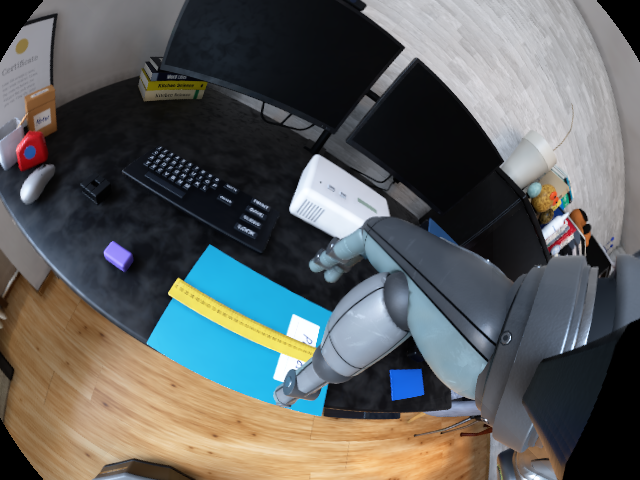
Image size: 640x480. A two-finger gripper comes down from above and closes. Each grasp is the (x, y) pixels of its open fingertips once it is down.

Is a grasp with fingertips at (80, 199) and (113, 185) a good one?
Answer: Yes

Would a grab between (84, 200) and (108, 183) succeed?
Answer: Yes

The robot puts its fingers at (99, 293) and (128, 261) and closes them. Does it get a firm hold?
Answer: No

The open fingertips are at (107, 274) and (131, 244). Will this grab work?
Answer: Yes

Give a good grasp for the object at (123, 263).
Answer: [[111, 271], [128, 247]]

